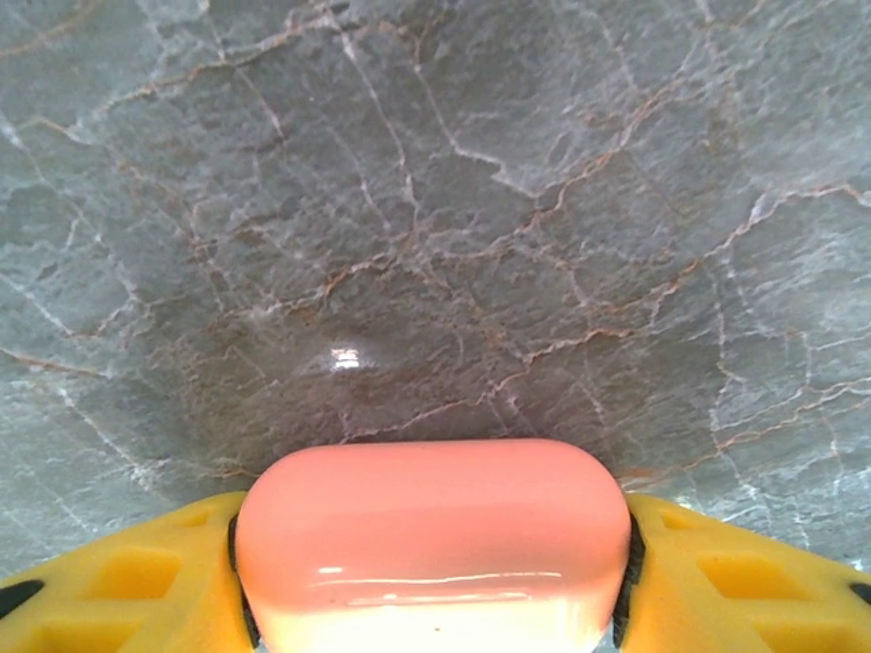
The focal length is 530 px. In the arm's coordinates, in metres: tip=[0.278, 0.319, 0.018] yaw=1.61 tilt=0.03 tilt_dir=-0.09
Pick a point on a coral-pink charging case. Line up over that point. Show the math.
Coral-pink charging case: at (429, 532)
Where the gripper would land: (443, 522)
Gap right in the picture: about -0.002 m
Gap up in the picture: about 0.016 m
Picture right, in the arm's axes = (cos(yaw), sin(yaw)) = (cos(1.61), sin(1.61)) = (-0.039, 0.999)
Picture up, in the arm's axes = (-sin(yaw), cos(yaw)) = (-0.999, -0.039)
Move = gap right * picture right + gap up * picture up = -0.002 * (-0.039, 0.999) + 0.016 * (-0.999, -0.039) = (-0.016, -0.003) m
New position = tip + move = (0.278, 0.319) + (-0.016, -0.003) = (0.262, 0.316) m
Distance to move = sqrt((-0.016)^2 + (-0.003)^2) = 0.016 m
Already lined up (within 0.02 m)? 0.016 < 0.02, so yes
